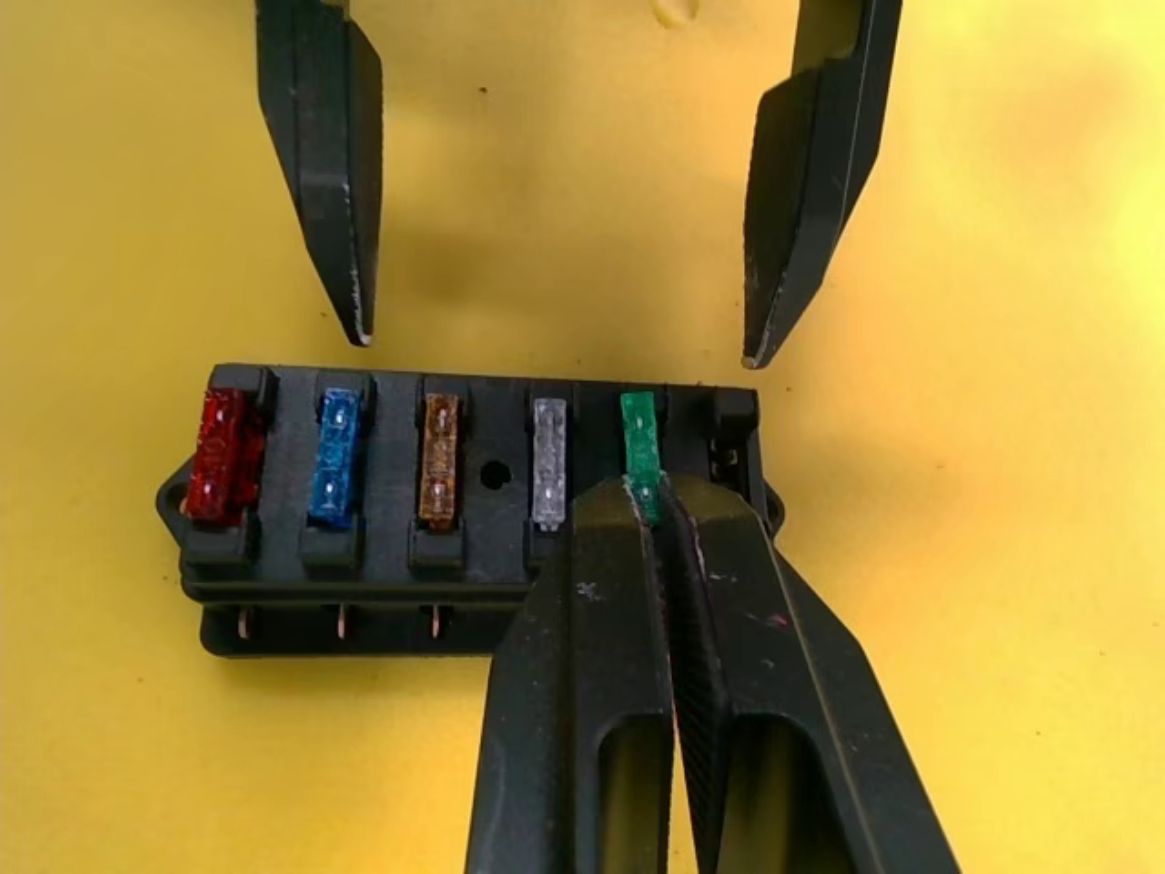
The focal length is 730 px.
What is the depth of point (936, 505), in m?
0.150
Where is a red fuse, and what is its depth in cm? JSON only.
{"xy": [219, 456], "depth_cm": 10.0}
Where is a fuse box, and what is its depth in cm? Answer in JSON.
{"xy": [466, 547], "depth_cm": 10.8}
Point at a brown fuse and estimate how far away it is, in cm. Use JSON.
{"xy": [441, 463], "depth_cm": 10.6}
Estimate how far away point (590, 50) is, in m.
0.175
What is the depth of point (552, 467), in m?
0.109
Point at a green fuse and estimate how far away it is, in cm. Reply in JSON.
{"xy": [636, 432], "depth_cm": 11.2}
